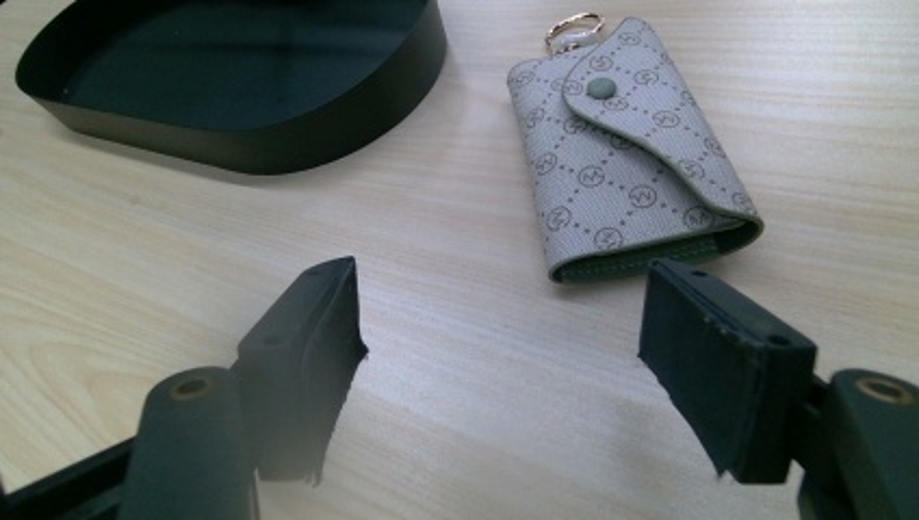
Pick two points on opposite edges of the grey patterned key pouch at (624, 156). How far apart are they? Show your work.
True size ≈ 6.1 cm
Endpoints: (535, 194), (707, 123)
Size in the image = √((707 − 535)² + (194 − 123)²) = 186 px
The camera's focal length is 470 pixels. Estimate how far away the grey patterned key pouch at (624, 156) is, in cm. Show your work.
Distance from the camera = focal length × true size ÷ size in the image = 470 × 6.1 ÷ 186 = 15.4 cm
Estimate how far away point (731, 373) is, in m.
0.071
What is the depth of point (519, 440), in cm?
13.7
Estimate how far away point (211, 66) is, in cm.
29.5
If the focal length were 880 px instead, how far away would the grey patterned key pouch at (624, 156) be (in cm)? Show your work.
Distance from the camera = focal length × true size ÷ size in the image = 880 × 6.1 ÷ 186 = 28.9 cm
